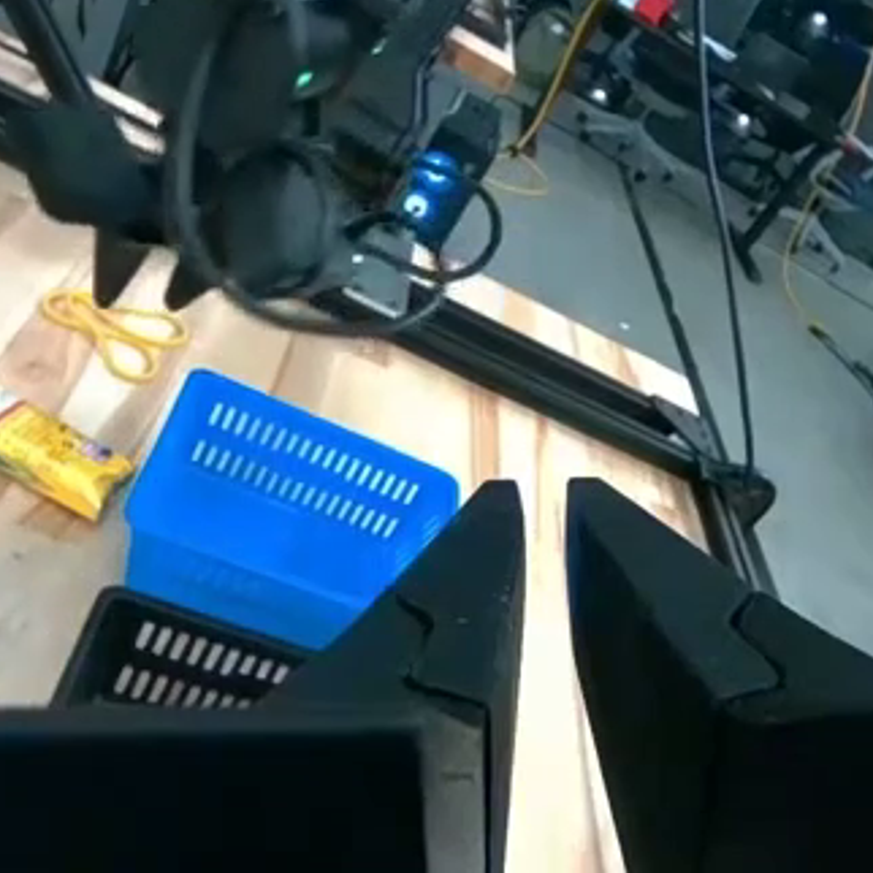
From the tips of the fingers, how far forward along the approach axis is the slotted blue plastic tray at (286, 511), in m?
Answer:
Something like 0.325 m.
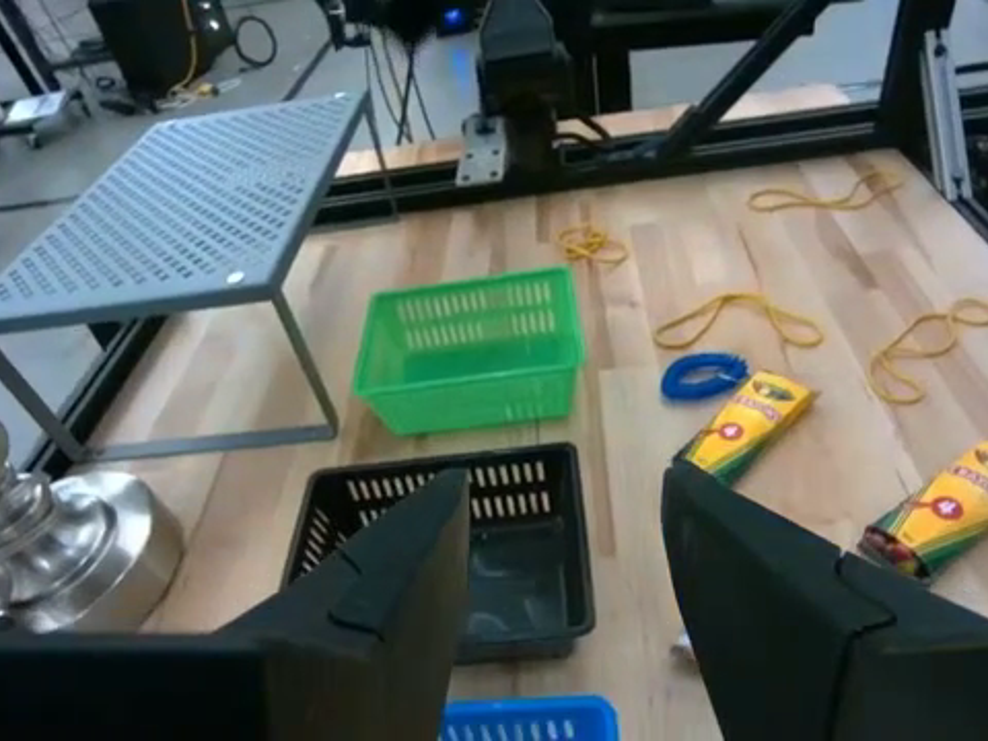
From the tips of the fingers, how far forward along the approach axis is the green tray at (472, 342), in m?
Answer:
Something like 0.404 m.
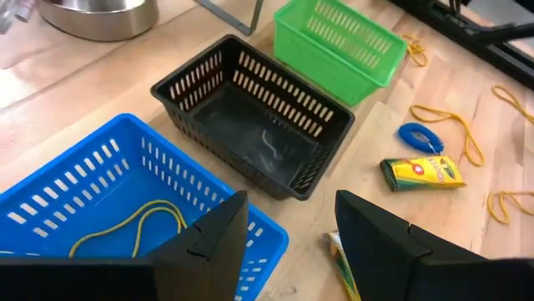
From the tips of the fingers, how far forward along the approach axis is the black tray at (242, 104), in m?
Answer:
Something like 0.204 m.
